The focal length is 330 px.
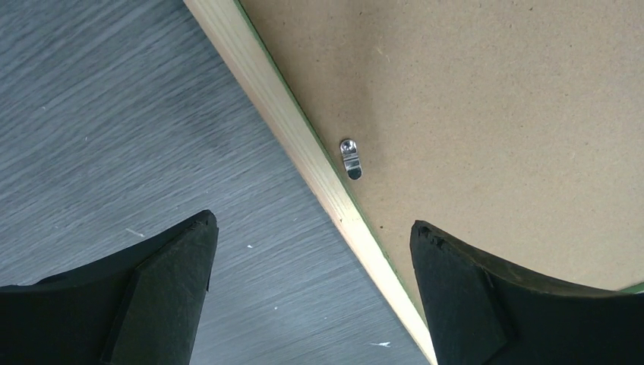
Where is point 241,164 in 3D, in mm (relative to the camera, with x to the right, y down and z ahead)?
(-42, -10, 174)

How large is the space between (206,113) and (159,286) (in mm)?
88

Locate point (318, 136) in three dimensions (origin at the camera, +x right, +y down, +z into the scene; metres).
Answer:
(-0.002, -0.022, 0.158)

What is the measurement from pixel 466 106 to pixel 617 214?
0.161 meters

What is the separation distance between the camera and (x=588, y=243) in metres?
0.239

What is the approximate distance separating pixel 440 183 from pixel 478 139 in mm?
31

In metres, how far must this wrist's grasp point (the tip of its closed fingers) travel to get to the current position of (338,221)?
0.034

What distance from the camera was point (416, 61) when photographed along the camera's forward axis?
141 mm

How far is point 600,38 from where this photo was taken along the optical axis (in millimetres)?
146

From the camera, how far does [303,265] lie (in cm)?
23.0

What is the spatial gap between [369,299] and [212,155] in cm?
17.6

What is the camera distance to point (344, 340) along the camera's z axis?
0.302 metres

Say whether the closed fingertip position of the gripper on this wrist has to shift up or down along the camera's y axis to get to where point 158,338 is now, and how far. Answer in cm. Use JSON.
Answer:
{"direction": "down", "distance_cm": 2.5}

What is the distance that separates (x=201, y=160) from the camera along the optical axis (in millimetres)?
169

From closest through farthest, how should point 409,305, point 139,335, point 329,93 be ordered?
point 139,335 < point 329,93 < point 409,305

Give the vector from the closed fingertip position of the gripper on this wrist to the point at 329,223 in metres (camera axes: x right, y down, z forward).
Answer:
(0.008, 0.007, 0.059)

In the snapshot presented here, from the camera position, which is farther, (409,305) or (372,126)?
(409,305)

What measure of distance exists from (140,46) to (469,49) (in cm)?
13.8

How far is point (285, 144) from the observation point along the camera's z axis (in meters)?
0.149

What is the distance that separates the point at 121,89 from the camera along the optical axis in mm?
142

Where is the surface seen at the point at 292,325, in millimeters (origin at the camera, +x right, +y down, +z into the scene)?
(-25, 120, 276)

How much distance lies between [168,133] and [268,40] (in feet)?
0.223

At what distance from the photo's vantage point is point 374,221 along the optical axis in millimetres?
197

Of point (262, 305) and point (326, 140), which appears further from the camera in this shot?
point (262, 305)

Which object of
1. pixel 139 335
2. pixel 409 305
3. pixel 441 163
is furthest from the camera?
pixel 409 305

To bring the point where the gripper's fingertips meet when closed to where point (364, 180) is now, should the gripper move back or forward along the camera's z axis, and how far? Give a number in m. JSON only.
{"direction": "forward", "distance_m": 0.028}
